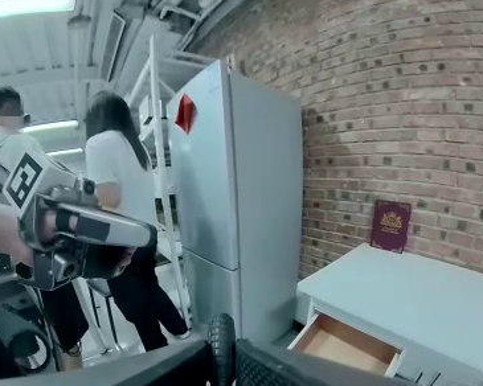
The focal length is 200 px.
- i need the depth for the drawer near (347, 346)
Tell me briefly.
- About 52.2 centimeters.
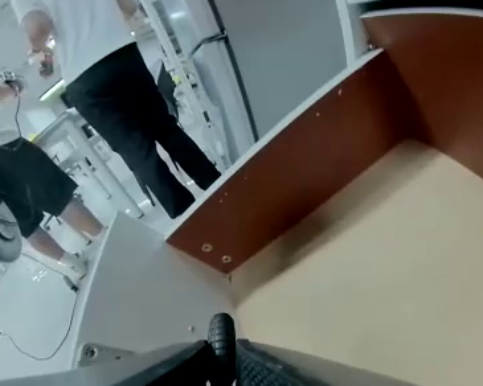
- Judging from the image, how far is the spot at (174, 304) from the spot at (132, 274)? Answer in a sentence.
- I'd say 4.5 centimeters.
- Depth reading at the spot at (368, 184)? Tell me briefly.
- Estimated at 20.0 centimeters.
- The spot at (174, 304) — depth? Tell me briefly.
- Depth: 14.9 centimeters.
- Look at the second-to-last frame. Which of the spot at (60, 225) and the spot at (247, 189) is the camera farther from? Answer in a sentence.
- The spot at (247, 189), it's more distant.
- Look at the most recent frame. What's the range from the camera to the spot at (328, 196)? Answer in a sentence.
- I'd say 22.1 centimeters.
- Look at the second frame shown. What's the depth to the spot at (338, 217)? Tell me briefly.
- 20.1 centimeters.
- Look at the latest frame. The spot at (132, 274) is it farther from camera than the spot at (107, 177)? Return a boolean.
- False
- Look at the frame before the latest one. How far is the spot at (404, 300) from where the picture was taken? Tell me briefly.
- Roughly 45.2 centimeters.
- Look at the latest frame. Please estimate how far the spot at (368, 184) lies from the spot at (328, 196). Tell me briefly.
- About 4.4 centimeters apart.
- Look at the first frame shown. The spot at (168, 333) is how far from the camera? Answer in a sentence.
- It's roughly 110.7 centimeters from the lens.
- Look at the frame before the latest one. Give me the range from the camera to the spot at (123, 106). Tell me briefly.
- Roughly 82.5 centimeters.
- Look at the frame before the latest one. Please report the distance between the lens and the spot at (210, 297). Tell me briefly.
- Estimated at 97.3 centimeters.
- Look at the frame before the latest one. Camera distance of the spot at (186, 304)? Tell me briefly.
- Estimated at 118.8 centimeters.
